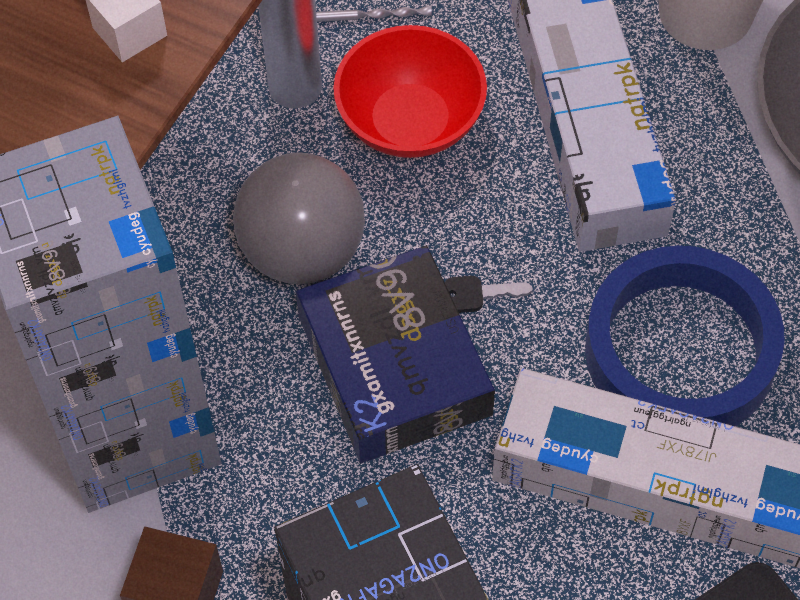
| the box near column 395, row 353 distance from lens | 91.8 cm |
| distance camera to the point at column 164, row 220 | 99.1 cm |
| greater camera distance (the bowl near column 410, row 90, the block near column 127, row 24) | the bowl |
| camera-to-point at column 792, row 176 distance | 100.2 cm |
| viewer distance to the point at column 414, row 104 | 102.1 cm |
| the point at column 746, row 25 distance from viewpoint | 103.0 cm |
| the point at column 318, row 284 depth value | 93.7 cm |
| the point at column 465, row 100 observed depth | 101.2 cm |
